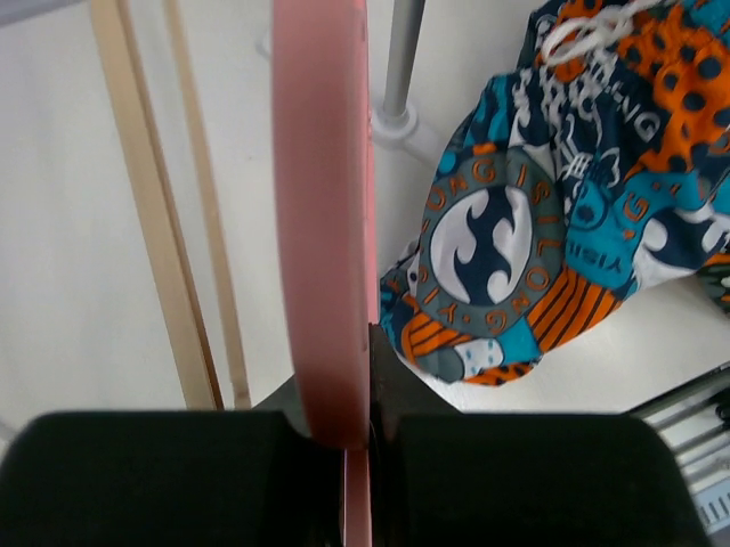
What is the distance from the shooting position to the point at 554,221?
352 mm

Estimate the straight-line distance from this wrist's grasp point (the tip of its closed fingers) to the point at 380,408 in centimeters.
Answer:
7.1

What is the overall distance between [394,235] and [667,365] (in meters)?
0.341

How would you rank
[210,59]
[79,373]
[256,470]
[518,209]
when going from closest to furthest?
[256,470]
[518,209]
[79,373]
[210,59]

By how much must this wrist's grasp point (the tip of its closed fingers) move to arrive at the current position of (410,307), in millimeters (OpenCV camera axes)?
(41, 8, 257)

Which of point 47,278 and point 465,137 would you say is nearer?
point 465,137

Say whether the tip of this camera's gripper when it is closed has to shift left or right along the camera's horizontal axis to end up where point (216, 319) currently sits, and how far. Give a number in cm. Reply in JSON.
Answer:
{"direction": "left", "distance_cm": 16.2}

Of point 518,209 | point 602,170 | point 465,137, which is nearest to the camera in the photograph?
point 602,170

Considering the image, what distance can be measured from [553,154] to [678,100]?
0.306 feet

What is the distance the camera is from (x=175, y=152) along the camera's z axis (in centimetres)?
51.7

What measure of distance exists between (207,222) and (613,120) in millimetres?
406

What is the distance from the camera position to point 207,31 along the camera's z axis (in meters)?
0.548

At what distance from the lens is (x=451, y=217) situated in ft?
1.259

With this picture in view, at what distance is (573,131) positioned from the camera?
0.992 ft

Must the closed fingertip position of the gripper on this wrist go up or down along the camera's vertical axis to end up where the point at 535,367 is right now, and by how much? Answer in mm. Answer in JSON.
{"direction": "down", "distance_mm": 80}

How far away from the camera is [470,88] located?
21.51 inches

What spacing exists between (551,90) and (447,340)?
210 mm

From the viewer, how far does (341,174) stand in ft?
0.166

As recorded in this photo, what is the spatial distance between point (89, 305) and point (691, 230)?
21.74 inches

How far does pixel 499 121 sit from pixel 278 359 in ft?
1.043

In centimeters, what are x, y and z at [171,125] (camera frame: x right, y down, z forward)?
(-23.1, -18.0, 52.3)

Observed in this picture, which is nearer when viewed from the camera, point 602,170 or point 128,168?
point 602,170

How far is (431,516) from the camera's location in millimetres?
30

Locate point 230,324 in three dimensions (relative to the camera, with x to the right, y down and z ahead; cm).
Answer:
(-14.7, 5.1, 48.2)

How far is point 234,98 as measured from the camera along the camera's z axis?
0.532m

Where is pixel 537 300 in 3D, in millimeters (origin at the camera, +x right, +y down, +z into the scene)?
(142, 19, 368)
